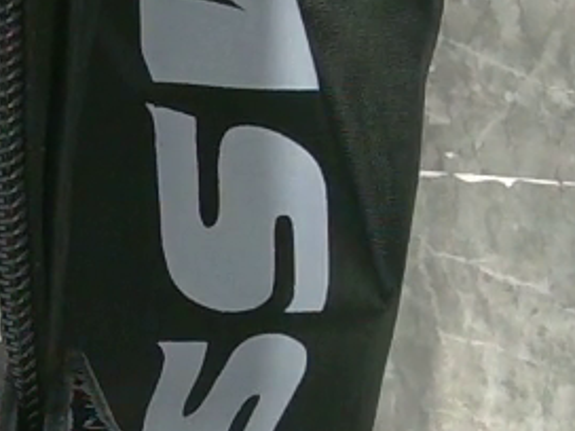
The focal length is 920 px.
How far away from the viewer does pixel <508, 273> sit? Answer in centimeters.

39.7 cm

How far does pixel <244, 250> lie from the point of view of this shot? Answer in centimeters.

18.7 cm

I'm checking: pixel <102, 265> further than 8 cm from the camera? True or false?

true

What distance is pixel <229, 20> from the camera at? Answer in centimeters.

17.9 cm

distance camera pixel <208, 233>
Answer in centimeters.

17.6 cm

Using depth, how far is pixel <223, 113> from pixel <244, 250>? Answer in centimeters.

2.8 cm

